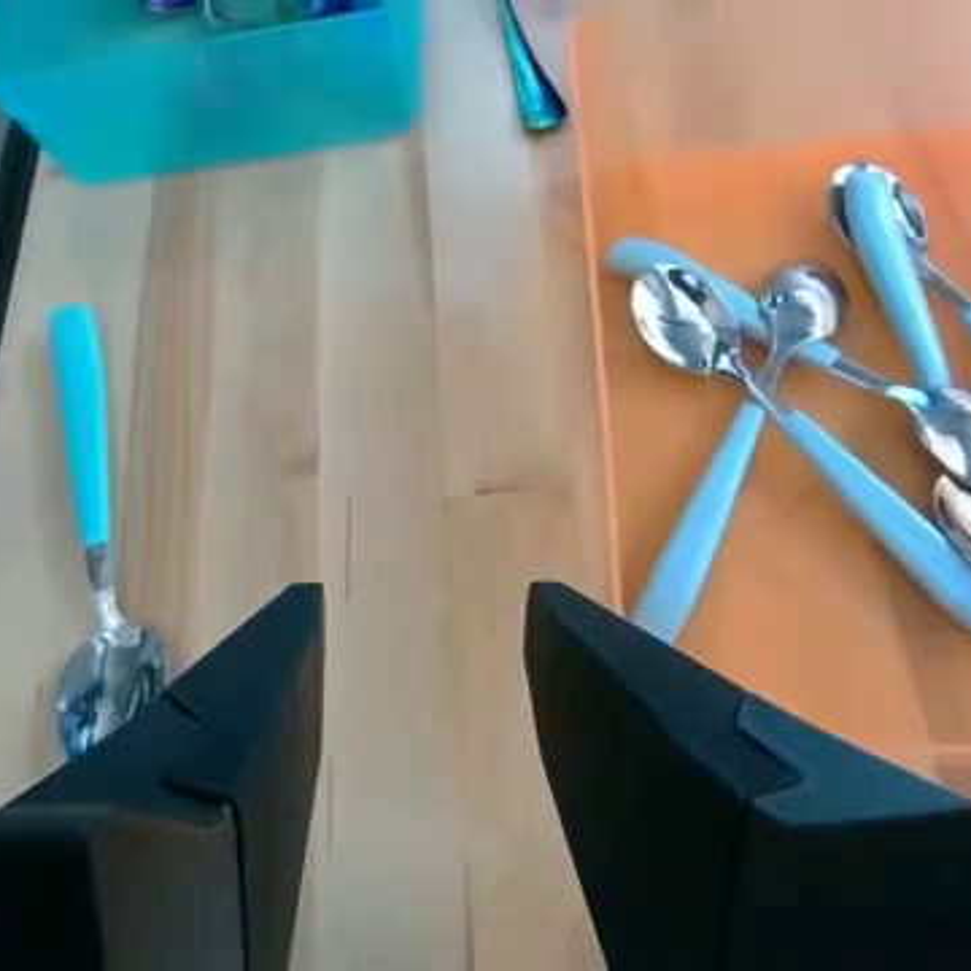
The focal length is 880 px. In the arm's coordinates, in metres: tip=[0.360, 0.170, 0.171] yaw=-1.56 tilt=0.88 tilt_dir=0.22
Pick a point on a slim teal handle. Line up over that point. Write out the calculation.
Slim teal handle: pixel (694, 543)
Spot straight below the gripper: (546, 819)
Gap right in the picture ≈ 0.054 m
Gap up in the picture ≈ 0.077 m
Picture right, in the arm's axes = (cos(yaw), sin(yaw)) = (cos(-1.56), sin(-1.56)) = (0.011, -1.000)
Picture up, in the arm's axes = (-sin(yaw), cos(yaw)) = (1.000, 0.011)
Move = gap right × picture right + gap up × picture up = 0.054 × (0.011, -1.000) + 0.077 × (1.000, 0.011) = (0.078, -0.053) m
New position = tip + move = (0.360, 0.170) + (0.078, -0.053) = (0.438, 0.117) m
Distance to move = √(0.078² + (-0.053)²) = 0.094 m
Lined up already (within 0.02 m)? 0.094 ≥ 0.02, so no
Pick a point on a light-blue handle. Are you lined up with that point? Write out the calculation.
Light-blue handle: pixel (76, 349)
Spot straight below the gripper: (546, 819)
Gap right in the picture ≈ -0.167 m
Gap up in the picture ≈ 0.182 m
Picture right, in the arm's axes = (cos(yaw), sin(yaw)) = (cos(-1.56), sin(-1.56)) = (0.011, -1.000)
Picture up, in the arm's axes = (-sin(yaw), cos(yaw)) = (1.000, 0.011)
Move = gap right × picture right + gap up × picture up = -0.167 × (0.011, -1.000) + 0.182 × (1.000, 0.011) = (0.180, 0.169) m
New position = tip + move = (0.360, 0.170) + (0.180, 0.169) = (0.540, 0.339) m
Distance to move = √(0.180² + 0.169²) = 0.247 m
Lined up (within 0.02 m)? 0.247 ≥ 0.02, so no
